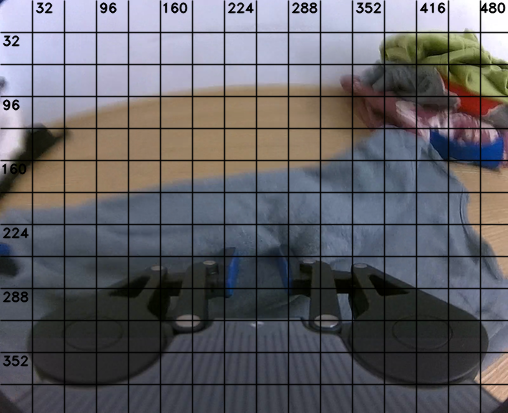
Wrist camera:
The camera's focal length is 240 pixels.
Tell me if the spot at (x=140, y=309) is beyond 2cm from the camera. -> yes
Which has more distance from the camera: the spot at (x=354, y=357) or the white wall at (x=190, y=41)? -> the white wall at (x=190, y=41)
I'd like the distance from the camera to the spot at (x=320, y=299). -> 7.2cm
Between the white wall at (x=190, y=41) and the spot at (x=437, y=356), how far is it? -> 61.3cm
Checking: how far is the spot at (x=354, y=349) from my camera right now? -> 4.8cm
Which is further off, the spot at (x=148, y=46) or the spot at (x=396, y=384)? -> the spot at (x=148, y=46)
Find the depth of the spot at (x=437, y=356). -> 3.8cm
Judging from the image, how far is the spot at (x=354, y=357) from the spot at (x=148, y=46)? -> 64.2cm
